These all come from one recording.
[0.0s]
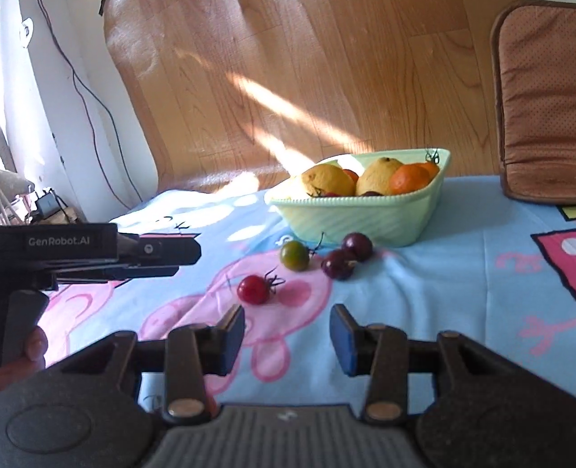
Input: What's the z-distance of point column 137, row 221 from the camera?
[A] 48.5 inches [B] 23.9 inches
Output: [B]
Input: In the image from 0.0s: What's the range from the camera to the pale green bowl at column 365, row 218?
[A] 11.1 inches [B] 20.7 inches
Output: [A]
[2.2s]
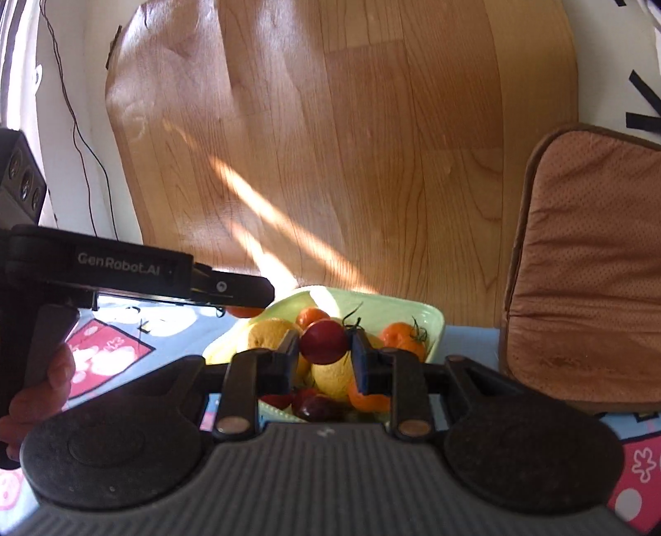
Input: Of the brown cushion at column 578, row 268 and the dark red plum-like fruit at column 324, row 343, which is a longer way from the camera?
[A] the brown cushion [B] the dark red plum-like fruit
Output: [A]
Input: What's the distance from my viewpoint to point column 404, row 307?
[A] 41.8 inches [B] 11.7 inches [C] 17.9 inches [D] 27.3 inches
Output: [B]
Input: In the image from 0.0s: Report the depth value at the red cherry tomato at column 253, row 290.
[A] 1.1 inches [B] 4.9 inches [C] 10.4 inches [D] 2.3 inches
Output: [C]
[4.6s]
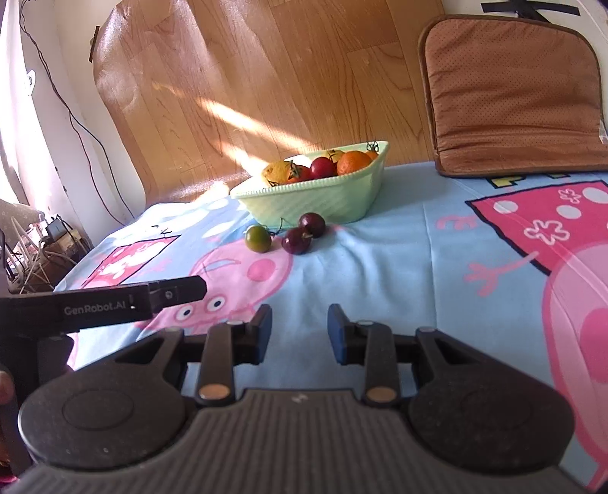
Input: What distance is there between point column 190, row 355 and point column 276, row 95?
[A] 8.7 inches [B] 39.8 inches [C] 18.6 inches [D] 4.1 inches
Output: [C]
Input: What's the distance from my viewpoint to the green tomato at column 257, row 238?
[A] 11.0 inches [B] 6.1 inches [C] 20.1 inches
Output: [A]
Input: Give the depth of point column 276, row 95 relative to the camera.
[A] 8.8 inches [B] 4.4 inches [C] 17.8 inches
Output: [C]
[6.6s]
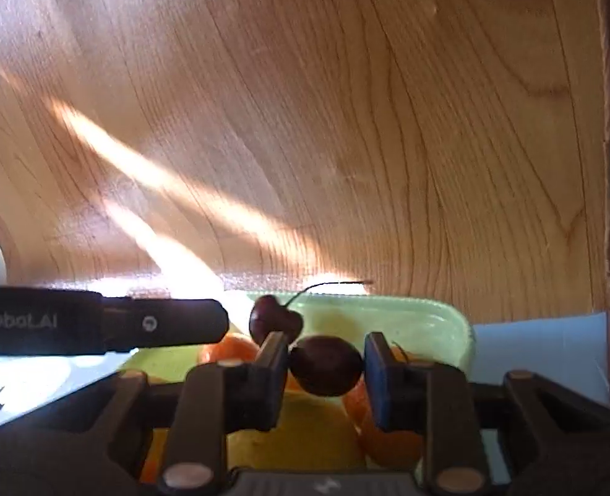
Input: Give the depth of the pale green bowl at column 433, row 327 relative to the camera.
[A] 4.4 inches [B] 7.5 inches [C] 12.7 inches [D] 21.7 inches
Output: [B]
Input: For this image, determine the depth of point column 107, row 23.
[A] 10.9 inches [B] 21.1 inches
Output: [A]
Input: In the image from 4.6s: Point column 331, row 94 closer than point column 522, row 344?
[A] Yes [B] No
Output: [B]
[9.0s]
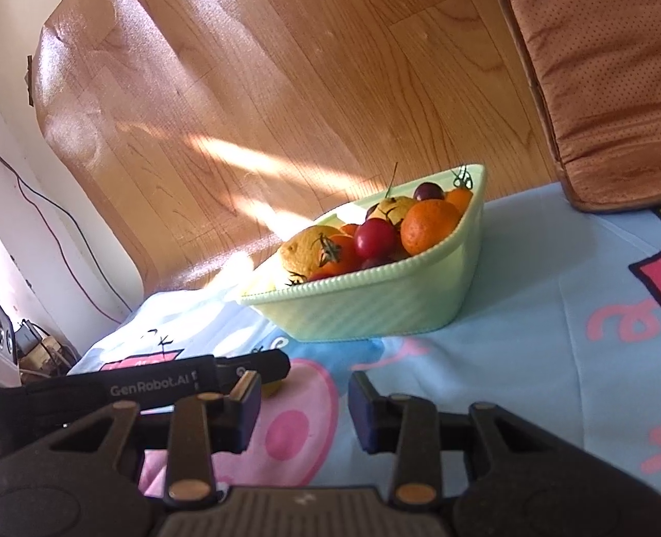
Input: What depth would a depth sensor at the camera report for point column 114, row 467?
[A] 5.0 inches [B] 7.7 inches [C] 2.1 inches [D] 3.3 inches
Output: [C]
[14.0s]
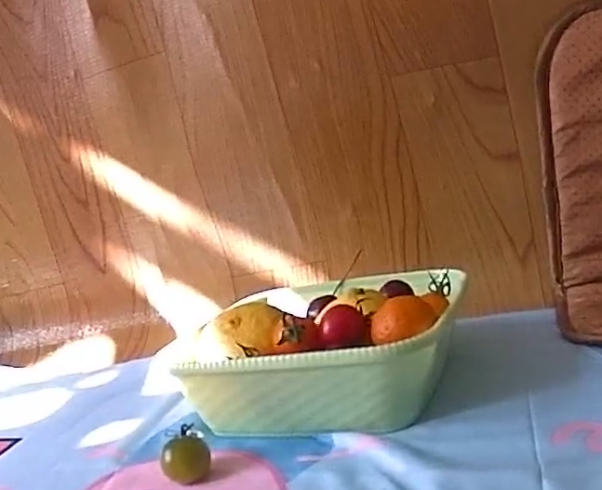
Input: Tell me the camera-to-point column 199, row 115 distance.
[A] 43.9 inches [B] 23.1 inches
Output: [B]
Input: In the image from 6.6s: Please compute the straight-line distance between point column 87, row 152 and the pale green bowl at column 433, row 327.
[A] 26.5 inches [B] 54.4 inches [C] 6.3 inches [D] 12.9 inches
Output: [D]
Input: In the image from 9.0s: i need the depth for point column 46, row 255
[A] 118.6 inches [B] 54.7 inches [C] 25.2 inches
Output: [C]
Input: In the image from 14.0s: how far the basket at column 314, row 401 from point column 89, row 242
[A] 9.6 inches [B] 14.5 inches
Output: [B]
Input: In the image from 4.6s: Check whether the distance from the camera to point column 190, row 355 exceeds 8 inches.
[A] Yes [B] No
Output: [B]
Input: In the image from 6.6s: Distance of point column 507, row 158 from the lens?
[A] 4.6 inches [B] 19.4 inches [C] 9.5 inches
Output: [C]
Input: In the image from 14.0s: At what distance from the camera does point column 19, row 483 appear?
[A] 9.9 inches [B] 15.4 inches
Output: [B]
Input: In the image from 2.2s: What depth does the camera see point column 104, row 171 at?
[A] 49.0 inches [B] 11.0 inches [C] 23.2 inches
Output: [C]
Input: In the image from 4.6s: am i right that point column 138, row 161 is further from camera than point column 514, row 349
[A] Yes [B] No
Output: [A]
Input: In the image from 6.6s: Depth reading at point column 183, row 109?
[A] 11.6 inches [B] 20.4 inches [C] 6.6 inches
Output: [A]
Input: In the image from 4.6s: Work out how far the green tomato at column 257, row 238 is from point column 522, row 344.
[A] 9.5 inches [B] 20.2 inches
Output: [A]
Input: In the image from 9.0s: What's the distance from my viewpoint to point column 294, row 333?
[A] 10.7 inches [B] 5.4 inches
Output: [A]
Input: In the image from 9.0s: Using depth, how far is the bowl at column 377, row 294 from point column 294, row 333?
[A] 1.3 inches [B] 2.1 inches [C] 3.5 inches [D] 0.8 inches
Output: [C]
